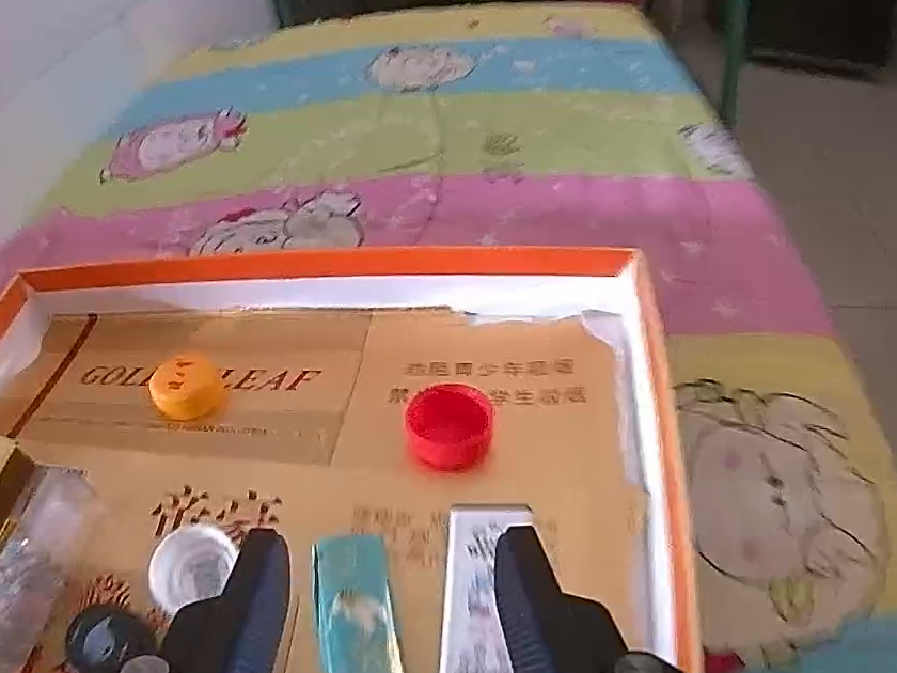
Q: Would a robot that picked up the orange cap seen at 186,387 and carried it to the white pack seen at 476,645 need to move it farther from the camera or closer to the camera?
A: Closer.
Q: To put the white pack seen at 476,645 where the orange-rimmed shallow box seen at 661,376 is, should it go right or left in the photo?
A: Right.
Q: Right or left? Which way must the white cap seen at 191,563 be moved for it to appear horizontally centred in the photo?
A: Right.
Q: Where the black cap seen at 106,640 is the reference, is the red cap seen at 450,424 right or left of it in the photo?
A: Right.
Q: What camera-frame translation would place the teal pack seen at 367,672 exactly where the white pack seen at 476,645 is (left/right, up/down, forward/back)? I need it in mm.
A: 29mm right, 7mm up, 2mm forward.
Q: Which way, left or right, should the white cap seen at 191,563 be dragged across the image to reach the silvery pack seen at 31,570?
A: Left.
